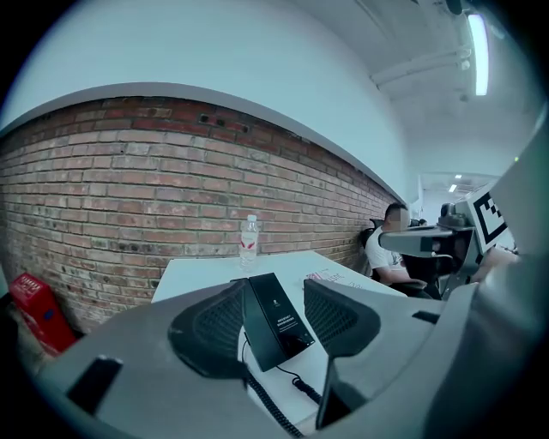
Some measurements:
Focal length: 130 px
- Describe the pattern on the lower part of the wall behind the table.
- It has rows of reddish-brown bricks separated by lighter mortar lines.
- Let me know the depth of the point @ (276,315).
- 22.8 cm.
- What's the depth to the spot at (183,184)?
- It's roughly 46.6 cm from the lens.
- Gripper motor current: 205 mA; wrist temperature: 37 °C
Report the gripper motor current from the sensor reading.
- The gripper motor current is 205 mA.
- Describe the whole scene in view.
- A gripper with dark ribbed pads is around a black box above a white table, with a clear plastic bottle standing further back. Behind the table is a brick wall with a white wall above it, and a red object sits on the floor at the left. On the right, a person in a white top is seated, near a black-and-white square marker.
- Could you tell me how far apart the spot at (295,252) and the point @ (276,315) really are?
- 58.0 cm
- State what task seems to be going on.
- The gripper appears to be picking up or placing a black box at the white table.
